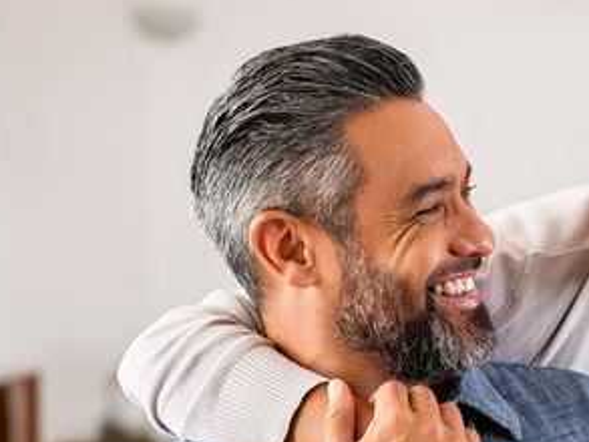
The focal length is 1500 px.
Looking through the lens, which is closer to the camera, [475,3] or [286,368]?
[286,368]

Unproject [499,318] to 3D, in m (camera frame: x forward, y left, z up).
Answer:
(1.76, -0.24, -0.11)

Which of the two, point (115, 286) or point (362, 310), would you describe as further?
point (115, 286)

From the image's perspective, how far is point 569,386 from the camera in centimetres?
161

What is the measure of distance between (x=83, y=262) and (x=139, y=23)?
113 centimetres

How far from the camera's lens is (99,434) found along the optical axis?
6.81m

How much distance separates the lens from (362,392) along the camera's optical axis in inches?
61.7

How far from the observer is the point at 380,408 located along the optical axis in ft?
4.34

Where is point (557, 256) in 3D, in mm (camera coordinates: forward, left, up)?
(1775, -313, -42)

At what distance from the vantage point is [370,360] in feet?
5.02

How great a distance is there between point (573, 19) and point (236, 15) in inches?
62.7

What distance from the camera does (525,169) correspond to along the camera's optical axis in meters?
7.02

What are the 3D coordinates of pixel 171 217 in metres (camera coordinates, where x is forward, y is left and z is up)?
(6.97, 0.56, 0.01)

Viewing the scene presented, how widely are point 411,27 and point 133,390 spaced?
5631mm

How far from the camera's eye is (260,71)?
61.0 inches

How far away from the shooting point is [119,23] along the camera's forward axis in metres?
7.01

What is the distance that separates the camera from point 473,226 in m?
1.49

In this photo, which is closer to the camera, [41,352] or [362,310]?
[362,310]

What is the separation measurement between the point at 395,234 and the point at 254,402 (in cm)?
22

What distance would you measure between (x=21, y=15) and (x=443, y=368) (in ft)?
19.0

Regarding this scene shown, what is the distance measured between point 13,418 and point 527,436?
13.6 feet
